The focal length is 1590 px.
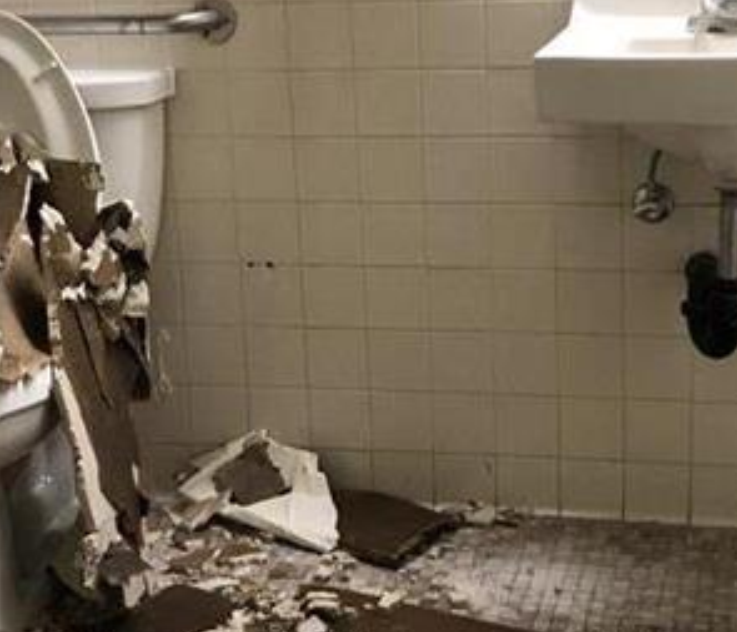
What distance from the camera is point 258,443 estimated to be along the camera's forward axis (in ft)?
9.37

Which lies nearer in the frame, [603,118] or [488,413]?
[603,118]

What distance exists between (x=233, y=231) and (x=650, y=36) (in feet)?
2.70

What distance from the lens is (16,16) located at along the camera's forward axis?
2.70 metres

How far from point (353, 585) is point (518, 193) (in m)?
0.70

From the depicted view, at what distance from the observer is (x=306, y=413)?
2.86 m

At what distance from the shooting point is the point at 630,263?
104 inches

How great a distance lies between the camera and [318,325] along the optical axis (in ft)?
9.19

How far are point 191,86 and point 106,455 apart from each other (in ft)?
2.25

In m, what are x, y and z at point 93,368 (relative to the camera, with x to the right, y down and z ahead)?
(-0.42, 0.08, 2.42)

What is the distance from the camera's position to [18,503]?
2.52 metres

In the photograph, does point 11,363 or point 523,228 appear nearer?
point 11,363

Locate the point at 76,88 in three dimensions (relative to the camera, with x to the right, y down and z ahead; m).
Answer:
(-0.46, -0.36, 2.54)

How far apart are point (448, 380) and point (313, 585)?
461mm

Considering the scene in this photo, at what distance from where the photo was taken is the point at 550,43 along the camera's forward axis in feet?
7.72

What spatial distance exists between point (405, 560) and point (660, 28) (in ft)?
3.10

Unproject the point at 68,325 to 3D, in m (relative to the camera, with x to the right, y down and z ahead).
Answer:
(-0.45, 0.01, 2.39)

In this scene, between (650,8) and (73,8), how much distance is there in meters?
0.98

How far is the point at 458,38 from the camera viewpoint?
2.61 meters

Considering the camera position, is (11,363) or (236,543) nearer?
(11,363)

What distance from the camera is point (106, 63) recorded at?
2.74 meters
